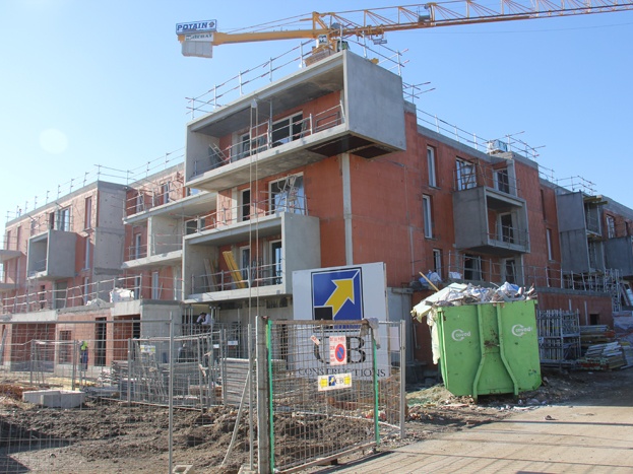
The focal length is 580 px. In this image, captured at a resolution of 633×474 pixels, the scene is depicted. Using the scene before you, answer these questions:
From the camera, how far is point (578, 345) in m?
22.6

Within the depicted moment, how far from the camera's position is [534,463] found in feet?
25.2

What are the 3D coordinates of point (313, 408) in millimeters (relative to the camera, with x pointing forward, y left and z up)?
(8860, 47, -2630)

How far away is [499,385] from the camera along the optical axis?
1365 centimetres

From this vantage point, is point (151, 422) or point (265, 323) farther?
point (151, 422)

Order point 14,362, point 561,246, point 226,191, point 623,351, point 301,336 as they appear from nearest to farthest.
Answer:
1. point 301,336
2. point 14,362
3. point 623,351
4. point 226,191
5. point 561,246

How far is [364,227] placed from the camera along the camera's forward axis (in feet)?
71.5

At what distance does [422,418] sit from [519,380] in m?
3.40

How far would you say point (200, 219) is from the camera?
102ft

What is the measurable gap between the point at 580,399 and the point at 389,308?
812 centimetres

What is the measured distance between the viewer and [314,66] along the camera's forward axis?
2147cm

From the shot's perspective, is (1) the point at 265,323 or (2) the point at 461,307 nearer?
(1) the point at 265,323

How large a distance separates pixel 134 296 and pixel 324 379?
23132 mm

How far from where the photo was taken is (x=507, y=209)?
2982cm

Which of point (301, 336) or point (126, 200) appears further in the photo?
point (126, 200)

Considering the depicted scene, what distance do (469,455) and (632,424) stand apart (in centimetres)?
414

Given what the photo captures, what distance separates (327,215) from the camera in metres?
22.1

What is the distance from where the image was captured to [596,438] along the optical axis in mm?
9223

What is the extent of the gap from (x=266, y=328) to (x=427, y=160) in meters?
20.5

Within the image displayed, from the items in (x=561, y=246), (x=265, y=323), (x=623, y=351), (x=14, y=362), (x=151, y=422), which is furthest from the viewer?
(x=561, y=246)

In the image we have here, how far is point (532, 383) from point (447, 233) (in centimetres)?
1341

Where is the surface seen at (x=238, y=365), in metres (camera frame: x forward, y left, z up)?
(14.03, 1.90, -3.13)

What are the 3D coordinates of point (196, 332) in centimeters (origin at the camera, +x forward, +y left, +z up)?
(2440, 506, -403)
